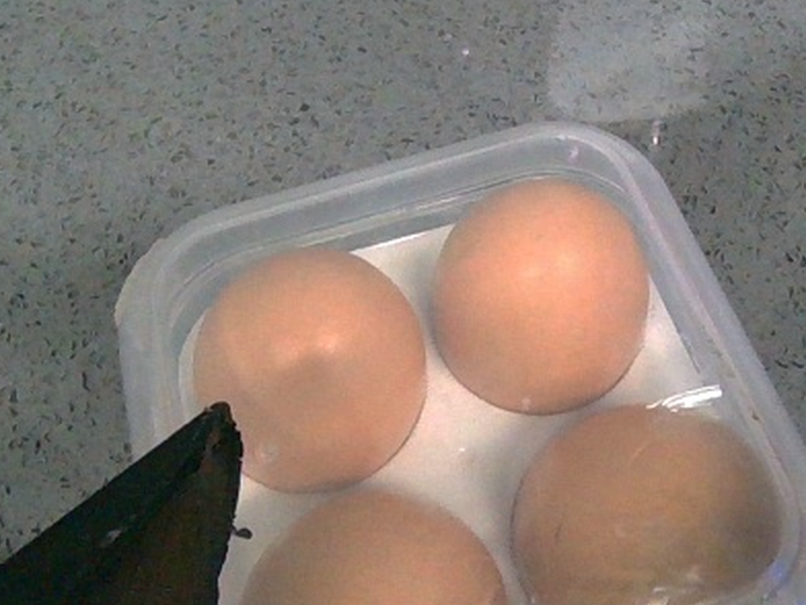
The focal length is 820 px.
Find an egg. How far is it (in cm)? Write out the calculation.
Position in the image: (311, 342)
Edge pixels: (251, 268), (378, 467)
Size in the image = sqrt((378 - 251)^2 + (467 - 268)^2) = 236 px
True size ≈ 3.8 cm
Depth = focal length * true size / size in the image = 820 * 3.8 / 236 = 13.2 cm
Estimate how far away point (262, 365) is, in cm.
12.6
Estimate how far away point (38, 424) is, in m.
0.18
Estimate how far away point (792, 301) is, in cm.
20.7
